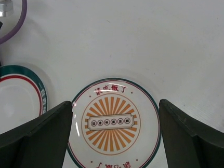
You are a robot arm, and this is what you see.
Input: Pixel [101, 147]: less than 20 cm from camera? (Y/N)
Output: N
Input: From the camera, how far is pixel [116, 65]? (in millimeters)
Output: 412 mm
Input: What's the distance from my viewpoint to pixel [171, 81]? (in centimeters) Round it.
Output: 38 cm
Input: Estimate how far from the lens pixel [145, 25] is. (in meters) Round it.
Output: 0.42 m
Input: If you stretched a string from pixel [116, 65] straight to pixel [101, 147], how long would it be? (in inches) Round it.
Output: 6 in
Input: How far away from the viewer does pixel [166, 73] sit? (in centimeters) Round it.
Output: 39 cm
